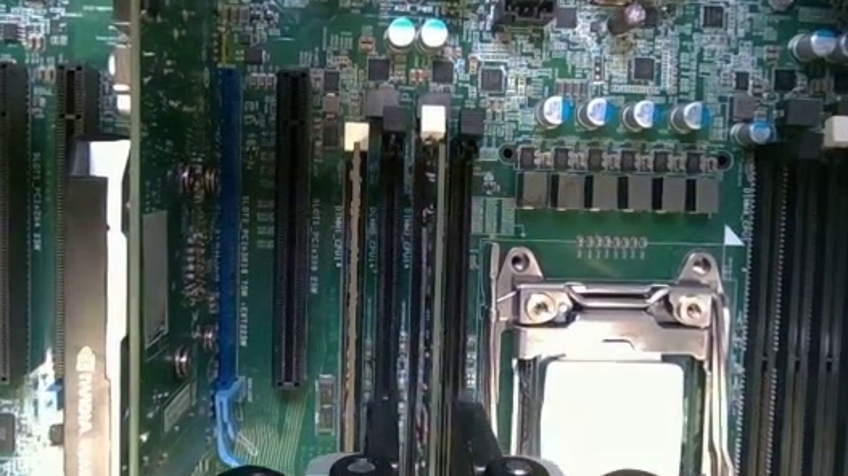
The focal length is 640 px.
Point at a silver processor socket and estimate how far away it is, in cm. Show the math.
Position in the image: (613, 367)
Opposite edges: (513, 374), (725, 378)
Span in pixels = sqrt((725 - 513)^2 + (378 - 374)^2) = 212 px
Actual span: about 6.6 cm
Depth = focal length * actual span / span in pixels = 640 * 6.6 / 212 = 19.9 cm
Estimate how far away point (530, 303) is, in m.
0.185
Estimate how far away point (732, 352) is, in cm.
19.3
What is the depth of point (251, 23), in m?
0.183
